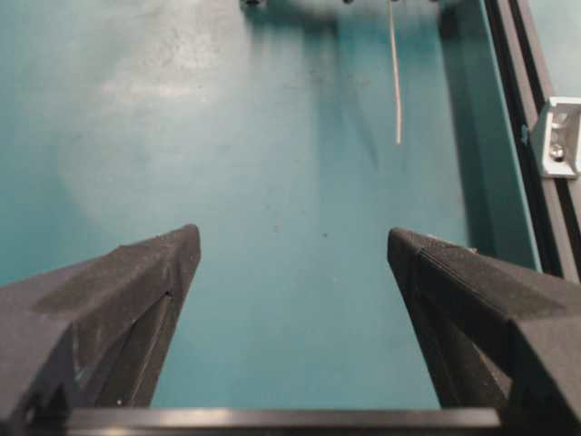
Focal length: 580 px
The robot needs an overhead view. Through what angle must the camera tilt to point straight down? around 34 degrees
